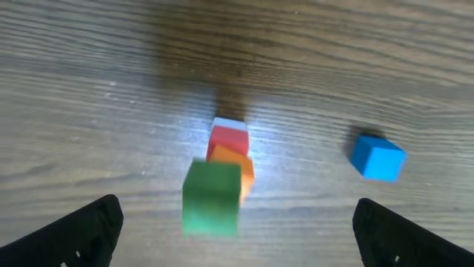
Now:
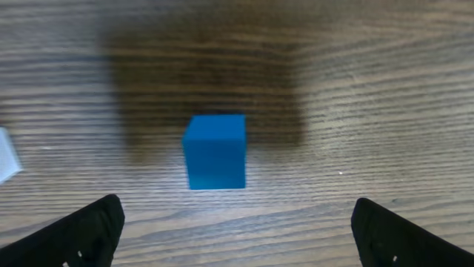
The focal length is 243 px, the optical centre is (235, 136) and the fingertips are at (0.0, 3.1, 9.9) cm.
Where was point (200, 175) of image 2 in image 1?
[376, 170]
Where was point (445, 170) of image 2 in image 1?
out of view
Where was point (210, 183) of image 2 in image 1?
[378, 176]
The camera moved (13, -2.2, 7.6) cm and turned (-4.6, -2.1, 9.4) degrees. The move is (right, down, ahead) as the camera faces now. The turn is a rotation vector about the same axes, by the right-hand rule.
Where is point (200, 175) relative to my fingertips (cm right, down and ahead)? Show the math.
Match in image 1: (376, 170)
Lens distortion: small
Corrected for the turn = (376, 170) rotated by (4.6, 2.1, -9.4) degrees = (390, 126)
Disparity in x = 390 - 200 = 190 px
Pixels from centre = 390 - 235 = 155 px
Depth = (focal length * move right - pixels from centre * move ahead) / disparity = (243 * 13 - 155 * 7.6) / 190 = (3159 - 1178) / 190 = 1981 / 190 = 10.4 cm
Right of the camera = (x - centre x) * depth / focal length = (200 - 235) * 10.4 / 243 = -1.5 cm
Down from the camera = (y - centre y) * depth / focal length = (175 - 136) * 10.4 / 243 = 1.7 cm
From the fingertips = (right, down, depth) - fingertips = (-1.5, 1.7, 10.4) - (0.0, 3.1, 9.9) = (-1.5, -1.4, 0.5) cm
Between the fingers? maybe
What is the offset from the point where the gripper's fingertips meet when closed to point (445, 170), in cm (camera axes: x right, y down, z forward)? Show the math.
Match in image 1: out of view, so can't triangulate
Depth: about 13.5 cm
Right of the camera = (x - centre x) * depth / focal length = (445 - 235) * 13.5 / 243 = 11.7 cm
Down from the camera = (y - centre y) * depth / focal length = (170 - 136) * 13.5 / 243 = 1.9 cm
From the fingertips = (right, down, depth) - fingertips = (11.7, 1.9, 13.5) - (0.0, 3.1, 9.9) = (11.7, -1.2, 3.6) cm
Between the fingers? no
